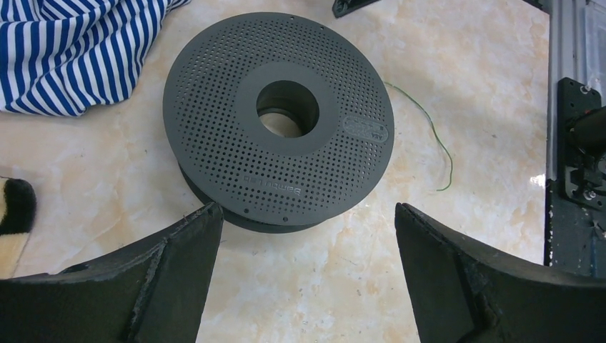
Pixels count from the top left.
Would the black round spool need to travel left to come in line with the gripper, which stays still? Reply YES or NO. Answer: NO
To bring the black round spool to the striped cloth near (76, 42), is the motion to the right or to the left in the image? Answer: left
